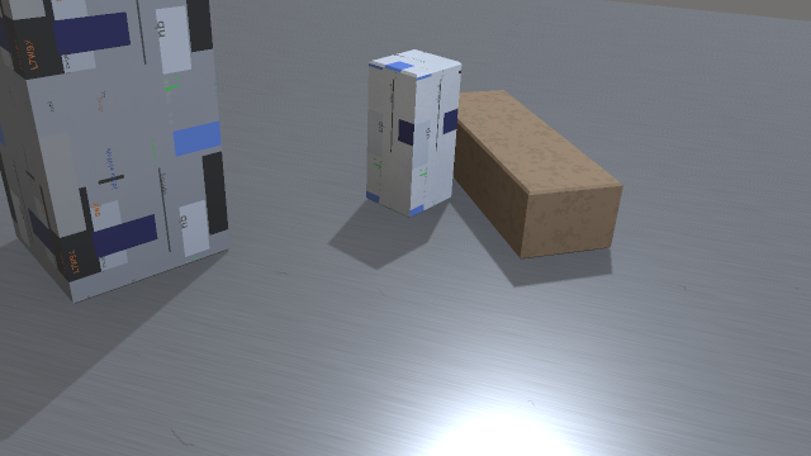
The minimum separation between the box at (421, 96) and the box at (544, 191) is 0.7 centimeters.
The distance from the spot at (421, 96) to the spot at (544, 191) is 5.0 centimeters.
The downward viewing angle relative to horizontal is 29°.
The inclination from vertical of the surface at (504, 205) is 0°.
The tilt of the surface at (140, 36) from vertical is 0°.
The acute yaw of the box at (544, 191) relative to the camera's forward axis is 18°.
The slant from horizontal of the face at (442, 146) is 90°.
